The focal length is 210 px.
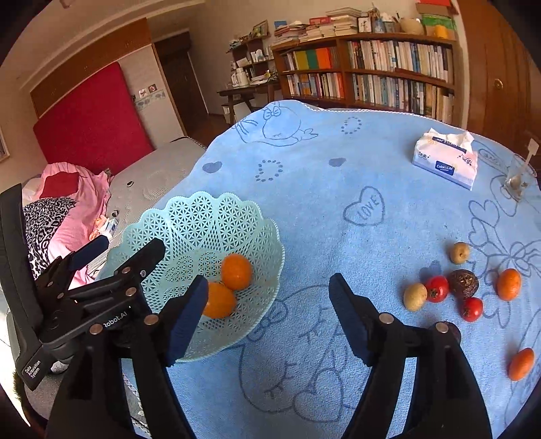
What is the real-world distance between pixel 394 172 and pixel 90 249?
17.53 inches

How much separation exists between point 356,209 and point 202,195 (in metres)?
0.212

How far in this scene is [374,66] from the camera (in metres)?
0.940

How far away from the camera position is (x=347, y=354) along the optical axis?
150 millimetres

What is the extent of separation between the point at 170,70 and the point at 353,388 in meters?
5.911

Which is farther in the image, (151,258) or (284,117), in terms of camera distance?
(284,117)

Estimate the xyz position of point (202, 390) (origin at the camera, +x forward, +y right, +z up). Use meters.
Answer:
(0.146, -0.065, -0.164)

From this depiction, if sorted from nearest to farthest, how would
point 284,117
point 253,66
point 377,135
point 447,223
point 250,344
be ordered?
point 250,344, point 447,223, point 377,135, point 284,117, point 253,66

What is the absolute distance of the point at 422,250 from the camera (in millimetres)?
199

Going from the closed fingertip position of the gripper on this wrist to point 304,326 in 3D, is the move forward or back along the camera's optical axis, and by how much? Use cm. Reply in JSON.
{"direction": "forward", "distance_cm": 5.1}

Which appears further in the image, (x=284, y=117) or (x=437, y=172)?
(x=284, y=117)

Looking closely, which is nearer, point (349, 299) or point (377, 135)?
point (349, 299)

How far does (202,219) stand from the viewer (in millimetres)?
281

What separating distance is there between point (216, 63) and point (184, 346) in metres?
4.374

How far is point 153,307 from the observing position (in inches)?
8.17

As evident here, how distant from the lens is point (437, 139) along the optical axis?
25.9cm

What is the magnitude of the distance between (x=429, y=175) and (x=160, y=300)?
0.450 meters

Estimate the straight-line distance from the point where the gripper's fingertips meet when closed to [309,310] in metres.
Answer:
0.088

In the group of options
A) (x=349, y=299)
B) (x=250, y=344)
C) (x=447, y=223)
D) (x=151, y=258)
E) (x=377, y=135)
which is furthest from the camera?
(x=377, y=135)

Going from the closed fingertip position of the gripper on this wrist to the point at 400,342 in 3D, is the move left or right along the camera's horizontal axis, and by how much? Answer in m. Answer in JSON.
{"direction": "right", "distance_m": 0.048}

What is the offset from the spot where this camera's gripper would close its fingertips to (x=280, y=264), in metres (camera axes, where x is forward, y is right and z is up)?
(0.059, 0.010, -0.002)

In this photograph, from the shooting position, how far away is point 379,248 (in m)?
0.221

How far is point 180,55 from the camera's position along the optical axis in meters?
3.678

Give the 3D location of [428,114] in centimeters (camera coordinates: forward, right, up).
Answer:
(83.3, 94.7, 64.1)

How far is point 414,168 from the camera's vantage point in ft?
0.970

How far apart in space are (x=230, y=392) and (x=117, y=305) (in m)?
0.137

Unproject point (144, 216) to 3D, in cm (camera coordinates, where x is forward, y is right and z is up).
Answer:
(25.3, -17.3, 0.8)
